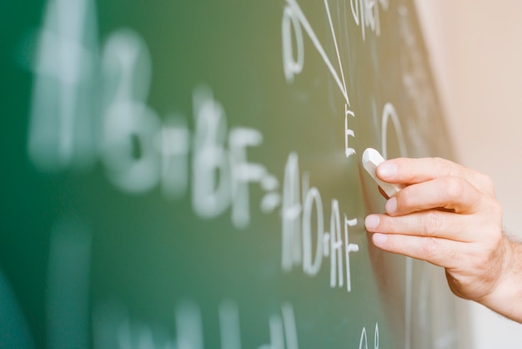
**Question:** How do the spot at (261, 6) and the piece of chalk compare, which is closer to the camera?
**Answer:** The spot at (261, 6)

**Question:** More than 5 inches between the camera and the spot at (82, 134)? Yes or no?
**Answer:** Yes

**Question:** Tell me the distance from the camera to the spot at (47, 225). Give it in inches.
**Answer:** 11.1 inches

